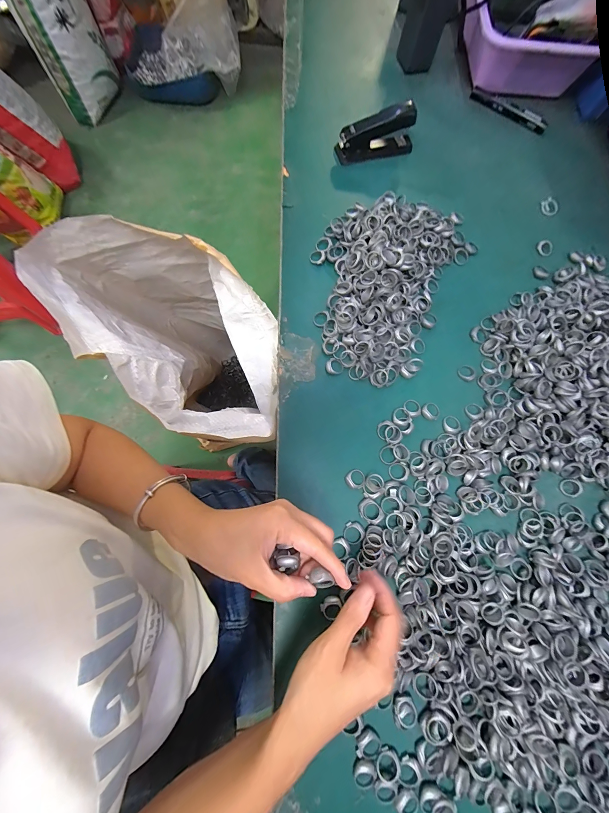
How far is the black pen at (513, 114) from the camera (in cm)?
52.8
